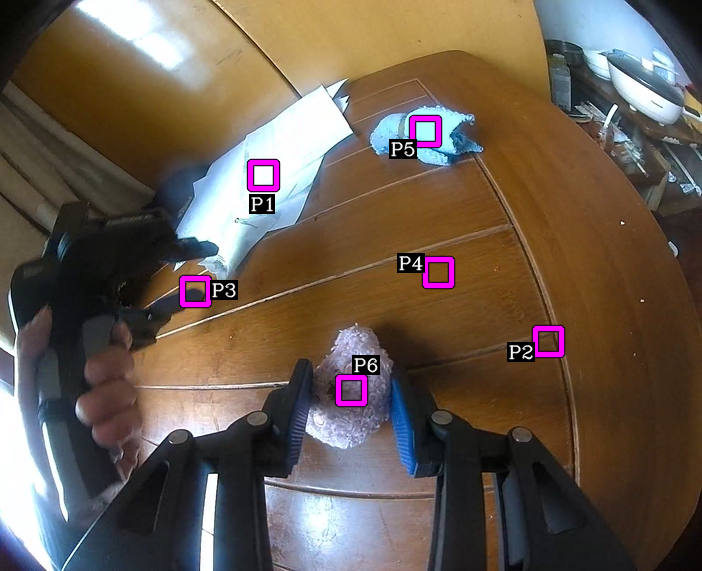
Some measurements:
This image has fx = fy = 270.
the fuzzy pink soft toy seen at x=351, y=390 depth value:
103 millimetres.
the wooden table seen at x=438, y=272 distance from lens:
139 millimetres.
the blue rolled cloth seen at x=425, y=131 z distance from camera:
151 millimetres.
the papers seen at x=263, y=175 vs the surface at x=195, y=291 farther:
The papers seen at x=263, y=175.
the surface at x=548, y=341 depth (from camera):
98 millimetres.
